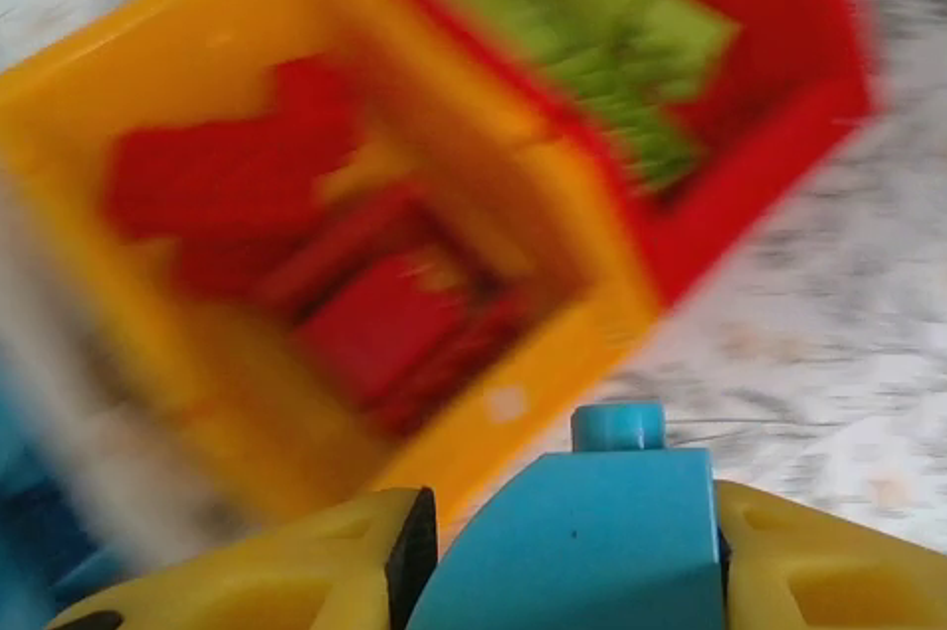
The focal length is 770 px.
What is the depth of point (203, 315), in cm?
26.9
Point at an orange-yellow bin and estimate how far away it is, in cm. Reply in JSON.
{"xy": [177, 40], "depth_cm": 24.8}
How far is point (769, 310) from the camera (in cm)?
27.9
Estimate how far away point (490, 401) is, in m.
0.22
